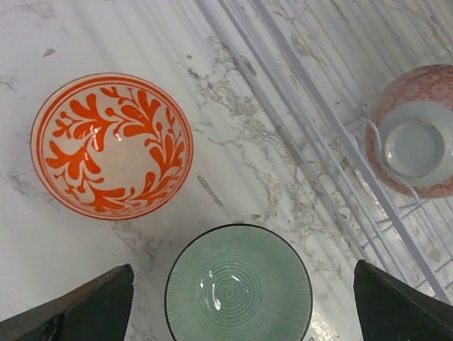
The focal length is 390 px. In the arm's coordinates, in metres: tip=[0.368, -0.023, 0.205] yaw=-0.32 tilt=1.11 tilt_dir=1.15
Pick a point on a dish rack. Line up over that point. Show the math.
Dish rack: pixel (318, 52)
Where the gripper would land: (203, 293)
Offset right in the picture: about 0.119 m
Offset up in the picture: about 0.254 m
Picture right, in the arm's axes = (cos(yaw), sin(yaw)) = (cos(-0.32), sin(-0.32)) = (0.949, -0.315)
Picture up, in the arm's axes = (-sin(yaw), cos(yaw)) = (0.315, 0.949)
Move = offset right * picture right + offset up * picture up = 0.119 * (0.949, -0.315) + 0.254 * (0.315, 0.949) = (0.193, 0.204) m
Target = tip + move = (0.368, -0.023) + (0.193, 0.204) = (0.561, 0.181) m
Distance to move = sqrt(0.193^2 + 0.204^2) = 0.281 m
Already lined up (within 0.02 m)? 0.281 >= 0.02, so no
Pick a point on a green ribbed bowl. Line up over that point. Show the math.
Green ribbed bowl: pixel (237, 293)
Where the gripper would land: (203, 293)
Offset right in the picture: about 0.029 m
Offset up in the picture: about 0.000 m
Picture right, in the arm's axes = (cos(yaw), sin(yaw)) = (cos(-0.32), sin(-0.32)) = (0.949, -0.315)
Picture up, in the arm's axes = (-sin(yaw), cos(yaw)) = (0.315, 0.949)
Move = offset right * picture right + offset up * picture up = 0.029 * (0.949, -0.315) + 0.000 * (0.315, 0.949) = (0.028, -0.009) m
Target = tip + move = (0.368, -0.023) + (0.028, -0.009) = (0.396, -0.032) m
Distance to move = sqrt(0.028^2 + (-0.009)^2) = 0.029 m
Already lined up (within 0.02 m)? 0.029 >= 0.02, so no
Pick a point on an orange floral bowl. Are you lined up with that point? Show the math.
Orange floral bowl: pixel (111, 140)
Where the gripper would land: (203, 293)
Offset right in the picture: about -0.082 m
Offset up in the picture: about 0.127 m
Picture right, in the arm's axes = (cos(yaw), sin(yaw)) = (cos(-0.32), sin(-0.32)) = (0.949, -0.315)
Picture up, in the arm's axes = (-sin(yaw), cos(yaw)) = (0.315, 0.949)
Move = offset right * picture right + offset up * picture up = -0.082 * (0.949, -0.315) + 0.127 * (0.315, 0.949) = (-0.038, 0.146) m
Target = tip + move = (0.368, -0.023) + (-0.038, 0.146) = (0.330, 0.123) m
Distance to move = sqrt((-0.038)^2 + 0.146^2) = 0.151 m
Lined up (within 0.02 m)? 0.151 >= 0.02, so no
